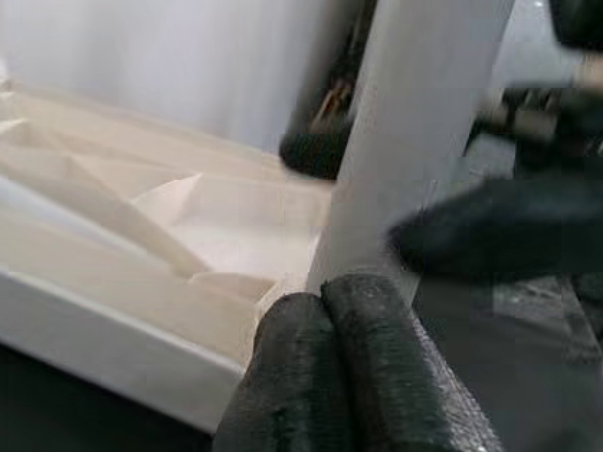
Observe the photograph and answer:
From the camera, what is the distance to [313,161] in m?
0.203

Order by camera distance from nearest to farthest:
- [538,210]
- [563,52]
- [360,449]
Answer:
[360,449] < [538,210] < [563,52]

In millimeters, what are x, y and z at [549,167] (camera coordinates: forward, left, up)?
(193, -80, 19)

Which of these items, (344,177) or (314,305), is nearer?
(314,305)

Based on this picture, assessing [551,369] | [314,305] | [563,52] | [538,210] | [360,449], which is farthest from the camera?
[551,369]

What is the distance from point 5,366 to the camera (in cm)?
21.9

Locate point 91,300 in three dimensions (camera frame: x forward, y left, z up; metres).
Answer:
(0.215, 0.077, -0.027)

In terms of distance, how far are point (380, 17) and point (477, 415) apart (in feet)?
0.423

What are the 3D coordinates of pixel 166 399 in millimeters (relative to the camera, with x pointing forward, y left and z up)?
(208, 48, -62)

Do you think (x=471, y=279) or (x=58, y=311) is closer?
(x=471, y=279)

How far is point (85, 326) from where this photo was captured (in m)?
0.214

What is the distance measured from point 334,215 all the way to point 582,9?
9.9 centimetres

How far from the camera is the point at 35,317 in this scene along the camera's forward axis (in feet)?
0.722

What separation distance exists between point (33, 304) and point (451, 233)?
0.519 feet

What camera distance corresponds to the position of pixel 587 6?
0.592 ft

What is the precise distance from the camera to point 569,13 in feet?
0.617

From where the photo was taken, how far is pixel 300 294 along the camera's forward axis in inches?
3.53

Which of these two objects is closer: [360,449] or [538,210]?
[360,449]

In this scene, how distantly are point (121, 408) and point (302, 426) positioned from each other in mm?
171

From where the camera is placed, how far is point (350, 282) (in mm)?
86

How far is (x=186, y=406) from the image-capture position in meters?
0.205
